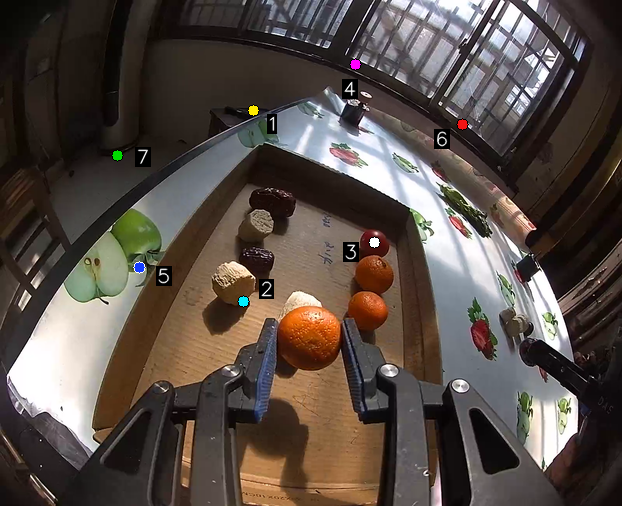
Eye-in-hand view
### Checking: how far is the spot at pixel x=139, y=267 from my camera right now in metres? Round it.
Maybe 0.15 meters.

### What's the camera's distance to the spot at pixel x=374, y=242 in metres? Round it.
It's 0.23 meters away.

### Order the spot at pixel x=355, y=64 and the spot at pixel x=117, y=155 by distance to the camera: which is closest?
Pretty sure it's the spot at pixel x=355, y=64.

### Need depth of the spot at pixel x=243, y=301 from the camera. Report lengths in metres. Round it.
I'd say 0.17 meters.

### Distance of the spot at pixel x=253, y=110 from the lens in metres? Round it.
1.04 meters from the camera.

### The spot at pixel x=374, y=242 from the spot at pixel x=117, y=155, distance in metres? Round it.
The distance is about 1.87 meters.

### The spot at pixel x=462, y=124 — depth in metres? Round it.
About 1.02 meters.

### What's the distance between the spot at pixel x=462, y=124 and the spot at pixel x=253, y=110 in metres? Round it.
I'd say 1.19 meters.

